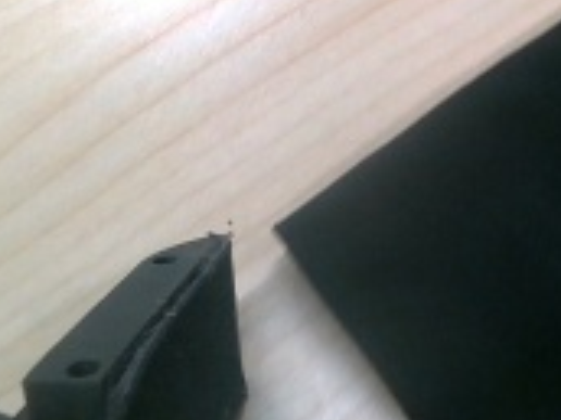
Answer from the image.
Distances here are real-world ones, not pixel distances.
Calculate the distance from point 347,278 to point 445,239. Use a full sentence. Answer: The straight-line distance between point 347,278 and point 445,239 is 1.7cm.
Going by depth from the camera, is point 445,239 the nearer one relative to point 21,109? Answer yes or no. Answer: Yes
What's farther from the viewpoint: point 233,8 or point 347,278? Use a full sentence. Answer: Between point 233,8 and point 347,278, the more distant from the lens is point 233,8.
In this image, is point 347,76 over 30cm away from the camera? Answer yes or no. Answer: No
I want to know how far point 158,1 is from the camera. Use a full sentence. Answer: In camera coordinates, point 158,1 has a depth of 15.8cm.
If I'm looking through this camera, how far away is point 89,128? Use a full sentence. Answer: From where the picture was taken, point 89,128 is about 14.5cm away.
